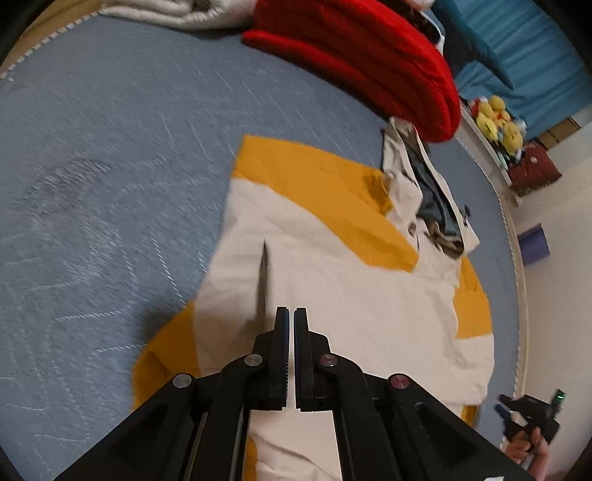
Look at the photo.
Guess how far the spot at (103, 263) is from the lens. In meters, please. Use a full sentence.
In camera coordinates, the spot at (103, 263) has a depth of 0.155 meters.
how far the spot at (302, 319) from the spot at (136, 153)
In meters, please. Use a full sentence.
A straight line from the spot at (302, 319) to the spot at (136, 153) would be 0.253 meters long.
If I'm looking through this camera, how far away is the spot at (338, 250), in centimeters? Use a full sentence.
From the viewpoint of this photo, the spot at (338, 250) is 24.0 centimeters away.
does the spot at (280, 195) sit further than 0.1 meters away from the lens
yep
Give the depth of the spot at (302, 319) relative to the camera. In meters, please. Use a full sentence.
The spot at (302, 319) has a depth from the camera of 0.105 meters.
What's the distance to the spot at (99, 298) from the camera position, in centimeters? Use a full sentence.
The camera is separated from the spot at (99, 298) by 14.3 centimeters.
